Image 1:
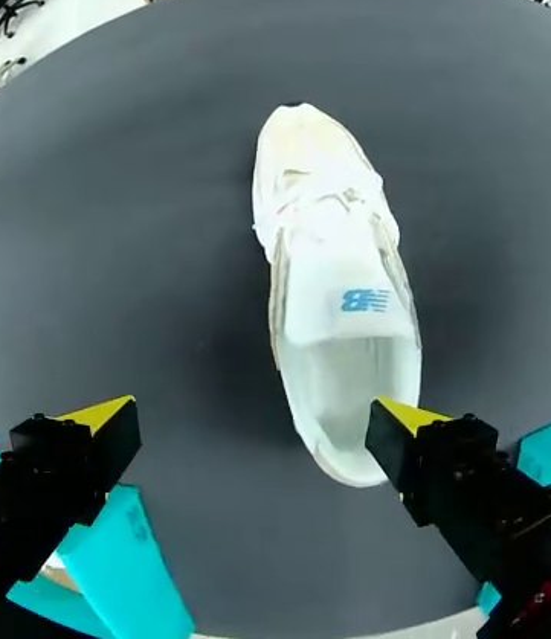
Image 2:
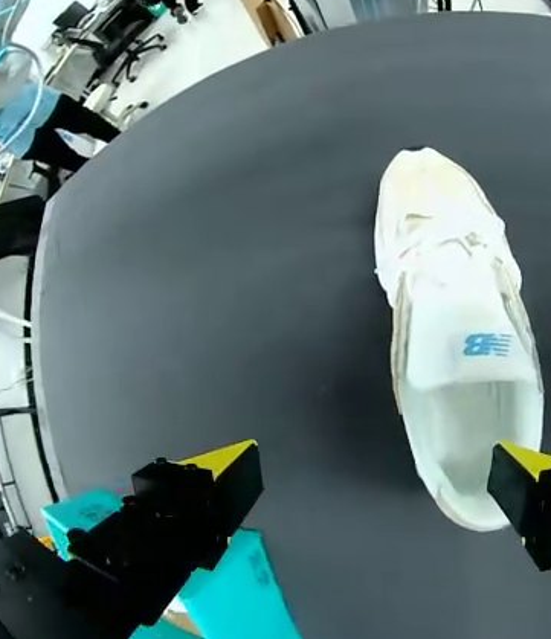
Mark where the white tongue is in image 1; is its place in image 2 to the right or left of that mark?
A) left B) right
B)

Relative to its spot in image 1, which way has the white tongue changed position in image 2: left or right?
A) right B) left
A)

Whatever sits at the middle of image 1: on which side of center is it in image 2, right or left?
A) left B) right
B)

